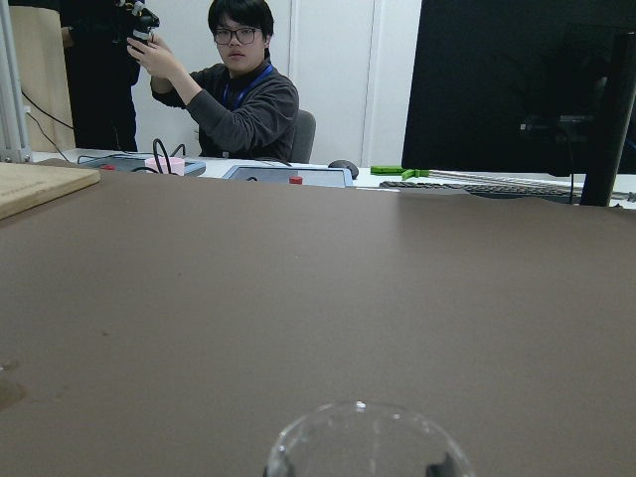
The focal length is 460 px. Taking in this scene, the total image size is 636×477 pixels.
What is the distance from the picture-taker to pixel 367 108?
8.147 ft

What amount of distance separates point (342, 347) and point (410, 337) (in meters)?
0.049

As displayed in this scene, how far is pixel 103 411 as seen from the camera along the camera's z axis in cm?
22.7

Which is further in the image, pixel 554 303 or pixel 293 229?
pixel 293 229

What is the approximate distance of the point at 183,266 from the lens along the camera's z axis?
0.395 metres

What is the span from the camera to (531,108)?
26.94 inches

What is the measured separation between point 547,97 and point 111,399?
2.274 feet

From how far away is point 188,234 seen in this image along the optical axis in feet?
1.550

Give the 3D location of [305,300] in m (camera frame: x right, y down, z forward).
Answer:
(-0.010, 0.048, 0.349)

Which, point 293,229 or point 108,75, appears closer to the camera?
point 293,229

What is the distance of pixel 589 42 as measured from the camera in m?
0.658

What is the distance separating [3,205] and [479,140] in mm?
623

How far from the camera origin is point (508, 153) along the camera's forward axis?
708mm

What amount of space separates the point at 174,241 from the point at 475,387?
1.012 feet

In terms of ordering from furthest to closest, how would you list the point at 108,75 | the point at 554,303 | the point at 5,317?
1. the point at 108,75
2. the point at 554,303
3. the point at 5,317

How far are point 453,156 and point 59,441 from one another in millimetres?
627

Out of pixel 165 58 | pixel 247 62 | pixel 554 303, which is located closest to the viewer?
pixel 554 303

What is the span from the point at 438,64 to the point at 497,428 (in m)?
0.546

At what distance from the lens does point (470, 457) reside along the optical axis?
21.1 cm

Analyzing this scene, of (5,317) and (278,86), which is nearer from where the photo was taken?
(5,317)

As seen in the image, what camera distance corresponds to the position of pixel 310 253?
1.440 ft

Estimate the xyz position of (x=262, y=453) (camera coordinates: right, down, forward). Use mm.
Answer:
(-25, 98, 208)

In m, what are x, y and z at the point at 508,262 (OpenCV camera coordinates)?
(0.181, 0.025, 0.441)
